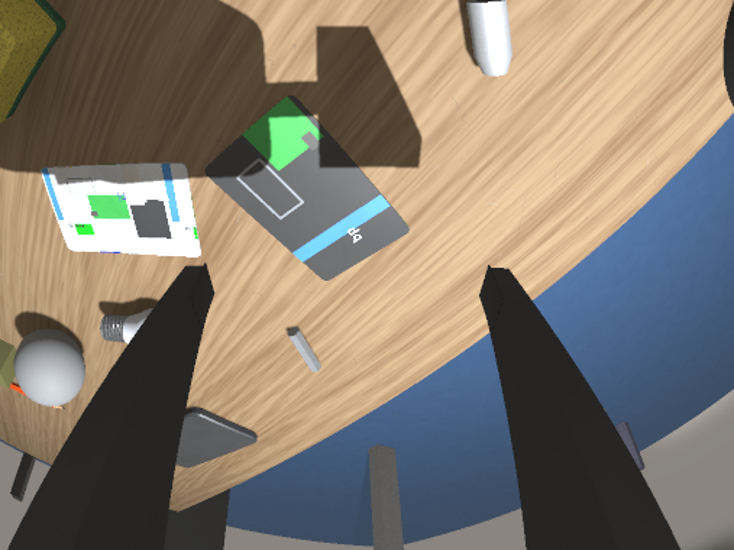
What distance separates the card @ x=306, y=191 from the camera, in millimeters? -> That's 172 mm.
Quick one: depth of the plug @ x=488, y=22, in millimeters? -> Somewhere near 114 mm.
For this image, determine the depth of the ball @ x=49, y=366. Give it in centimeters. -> About 19.7 cm.
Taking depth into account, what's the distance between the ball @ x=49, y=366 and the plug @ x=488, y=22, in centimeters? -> That's roughly 30.2 cm.
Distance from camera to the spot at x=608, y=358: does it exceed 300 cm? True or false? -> false
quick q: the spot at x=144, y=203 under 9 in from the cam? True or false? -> true
